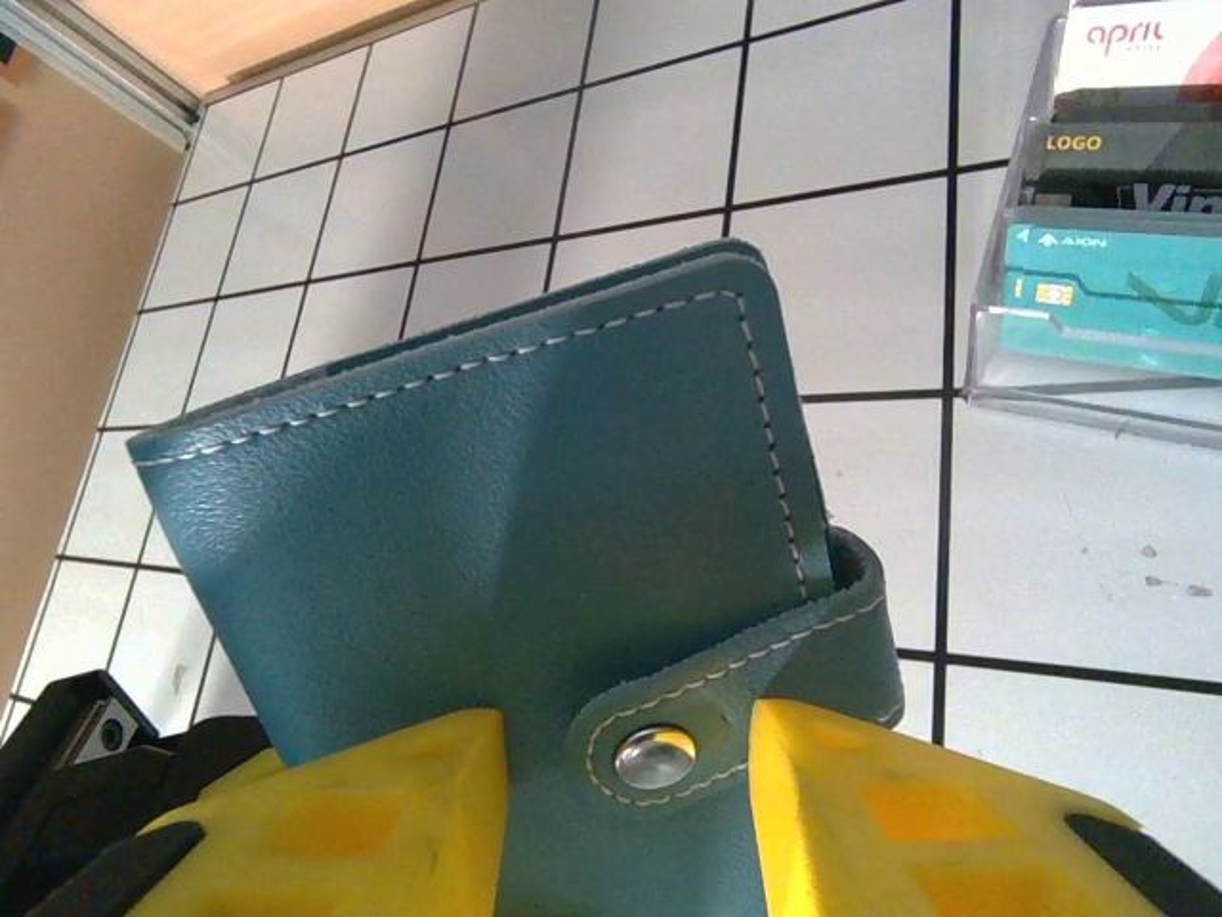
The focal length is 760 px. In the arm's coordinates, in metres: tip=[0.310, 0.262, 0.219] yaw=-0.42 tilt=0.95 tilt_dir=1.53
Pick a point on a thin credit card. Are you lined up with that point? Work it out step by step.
Thin credit card: at (1114, 291)
Spot straight below the gripper: (627, 744)
Gap right in the picture ≈ 0.093 m
Gap up in the picture ≈ 0.137 m
Picture right, in the arm's axes = (cos(yaw), sin(yaw)) = (cos(-0.42), sin(-0.42)) = (0.913, -0.408)
Picture up, in the arm's axes = (-sin(yaw), cos(yaw)) = (0.408, 0.913)
Move = gap right × picture right + gap up × picture up = 0.093 × (0.913, -0.408) + 0.137 × (0.408, 0.913) = (0.141, 0.087) m
New position = tip + move = (0.310, 0.262) + (0.141, 0.087) = (0.451, 0.349) m
Distance to move = √(0.141² + 0.087²) = 0.166 m
Lined up (within 0.02 m)? 0.166 ≥ 0.02, so no
